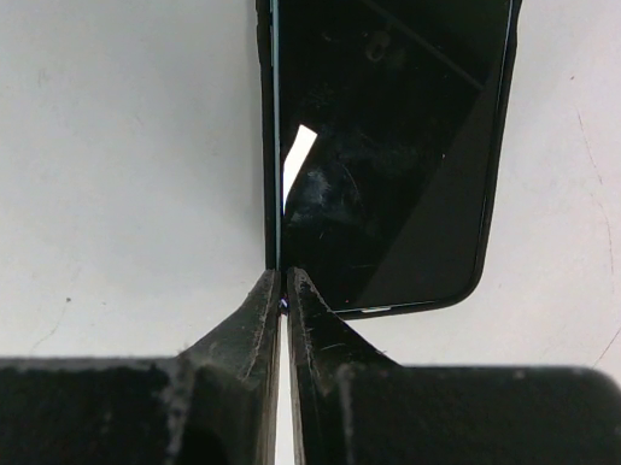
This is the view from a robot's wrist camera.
Is the camera closer to the surface at 373,386 than to the surface at 481,317?
Yes
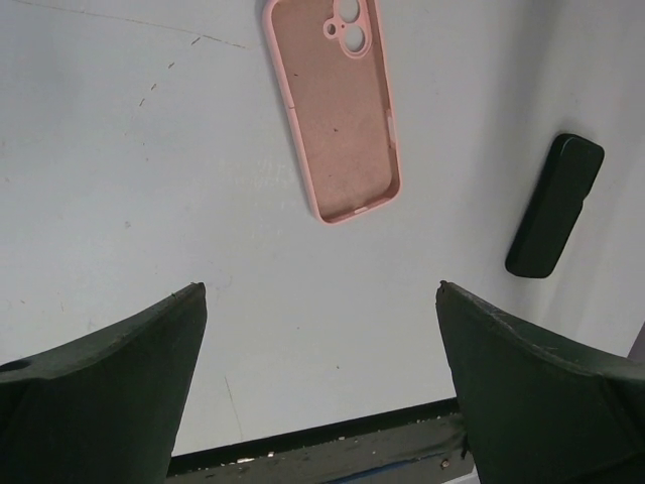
Is the camera closer to the surface at 378,201 than to the surface at 324,37?
No
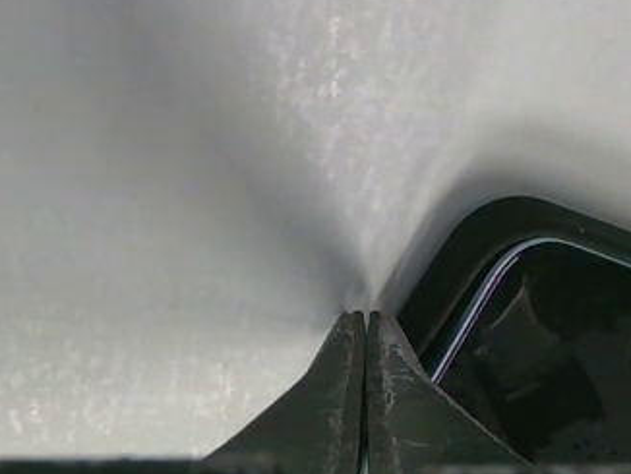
Is the camera closer to the surface at 215,418 than to the surface at 219,151?
No
